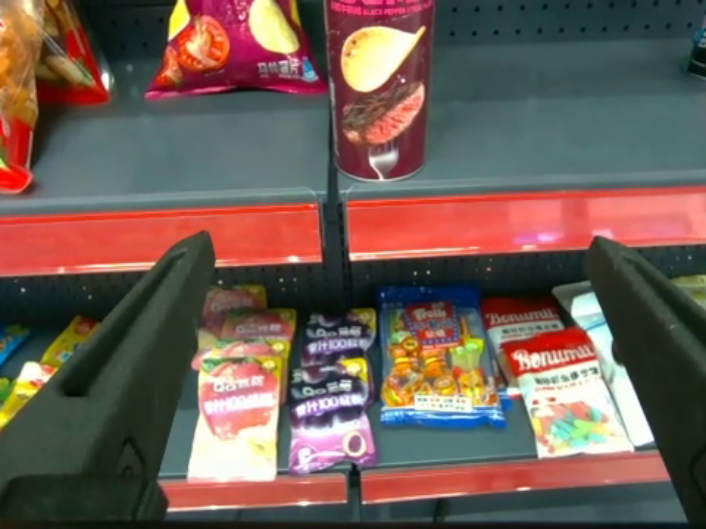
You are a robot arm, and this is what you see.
Prompt: The shelf at column 191, row 162 vs the spot at pixel column 439, row 360: is the first one farther from the camera? True or false?
Response: False

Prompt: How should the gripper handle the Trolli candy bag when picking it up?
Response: It should grasp the bag gently so that the soft packaging is neither torn nor crushed.

Prompt: What distance is the spot at pixel column 627, row 225 from the camera at?
Response: 321 mm

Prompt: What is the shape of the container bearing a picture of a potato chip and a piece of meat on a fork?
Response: An upright cylinder

Prompt: quick check: the spot at pixel column 218, row 131 or the maroon can at column 380, row 88 closer to cam?
Response: The maroon can at column 380, row 88

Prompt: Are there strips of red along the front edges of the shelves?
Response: Yes, the front edges of the shelves have red strips.

Prompt: how far between the spot at pixel column 627, row 225 and the maroon can at column 380, row 88
Response: 190 mm

